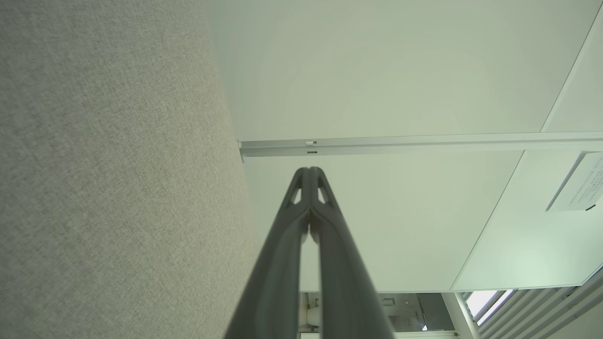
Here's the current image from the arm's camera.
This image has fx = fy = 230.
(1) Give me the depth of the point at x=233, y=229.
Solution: 358mm
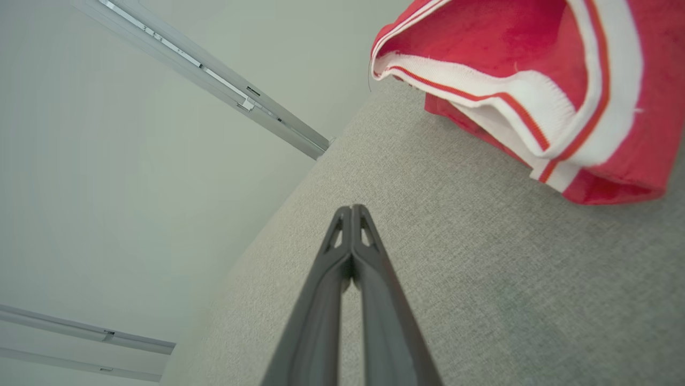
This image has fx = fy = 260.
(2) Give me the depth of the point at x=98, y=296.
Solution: 780mm
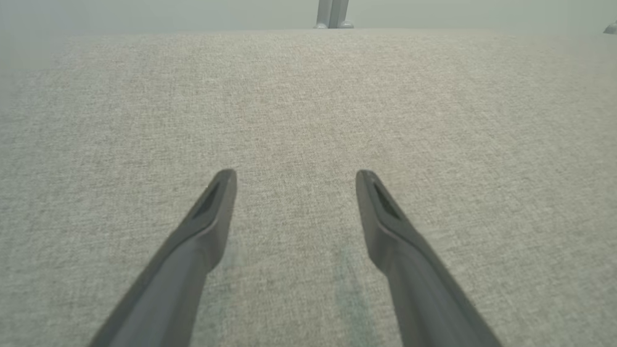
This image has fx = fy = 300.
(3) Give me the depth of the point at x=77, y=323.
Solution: 96mm
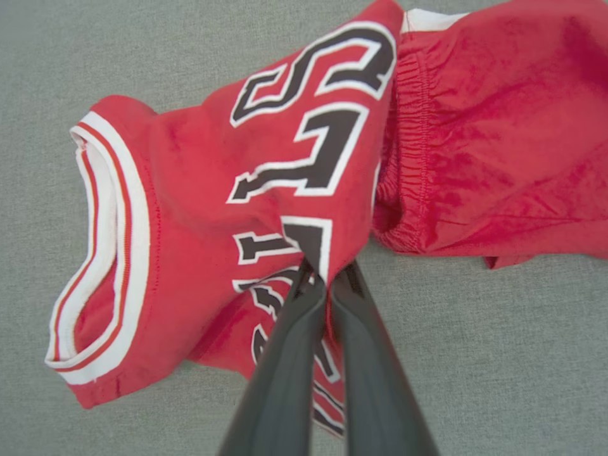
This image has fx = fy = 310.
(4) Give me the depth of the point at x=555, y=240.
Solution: 172mm
